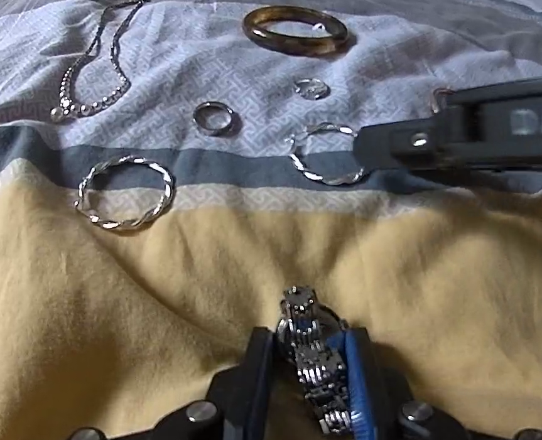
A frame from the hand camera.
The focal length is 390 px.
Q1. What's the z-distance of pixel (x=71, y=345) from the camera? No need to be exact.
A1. Roughly 10 cm.

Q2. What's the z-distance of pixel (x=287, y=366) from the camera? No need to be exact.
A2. Roughly 11 cm.

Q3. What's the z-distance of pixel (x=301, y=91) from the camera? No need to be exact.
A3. Roughly 20 cm.

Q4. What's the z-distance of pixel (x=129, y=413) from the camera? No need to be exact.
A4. Roughly 9 cm.

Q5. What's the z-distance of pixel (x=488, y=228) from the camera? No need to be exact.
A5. Roughly 15 cm.

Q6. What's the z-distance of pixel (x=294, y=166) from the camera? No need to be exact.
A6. Roughly 17 cm.

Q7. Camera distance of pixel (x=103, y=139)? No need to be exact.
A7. Roughly 17 cm from the viewpoint.

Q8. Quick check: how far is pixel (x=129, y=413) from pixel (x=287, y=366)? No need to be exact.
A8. Close to 5 cm.

